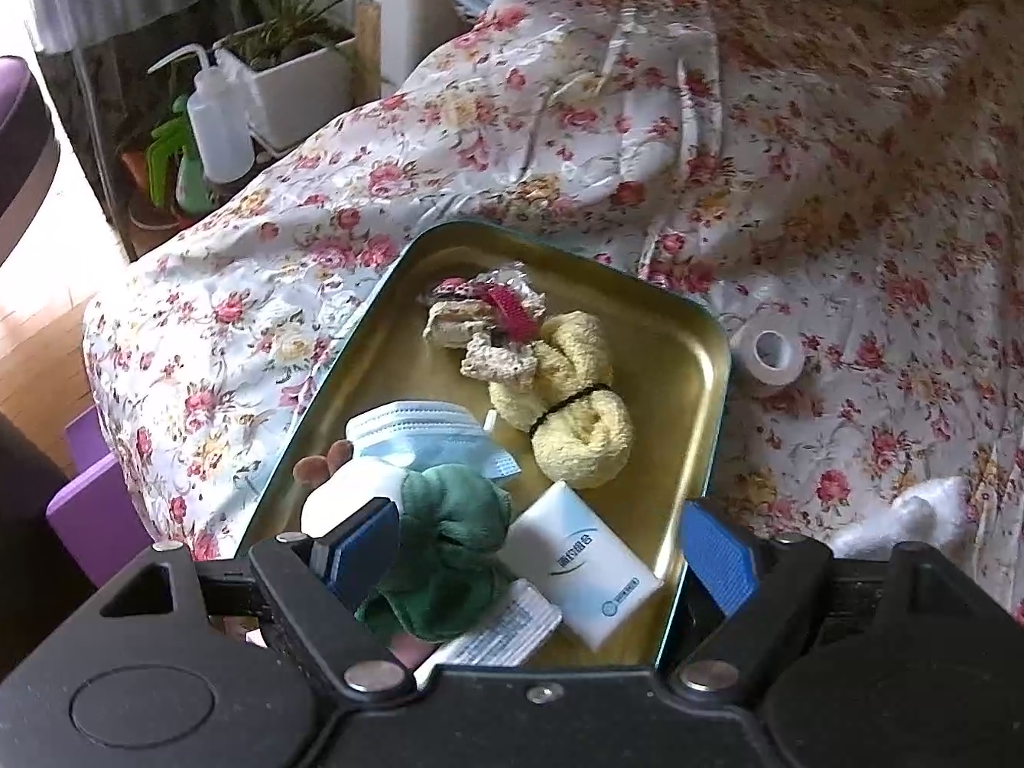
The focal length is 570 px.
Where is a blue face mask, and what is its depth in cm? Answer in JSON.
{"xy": [406, 433], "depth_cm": 25.8}
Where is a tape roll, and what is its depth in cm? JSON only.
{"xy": [767, 347], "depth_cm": 35.3}
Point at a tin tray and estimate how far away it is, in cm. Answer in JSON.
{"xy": [669, 347], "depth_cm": 35.1}
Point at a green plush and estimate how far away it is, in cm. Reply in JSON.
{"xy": [444, 578], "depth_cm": 21.0}
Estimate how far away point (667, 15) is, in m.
0.382
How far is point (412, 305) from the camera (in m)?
0.343
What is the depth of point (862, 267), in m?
0.409
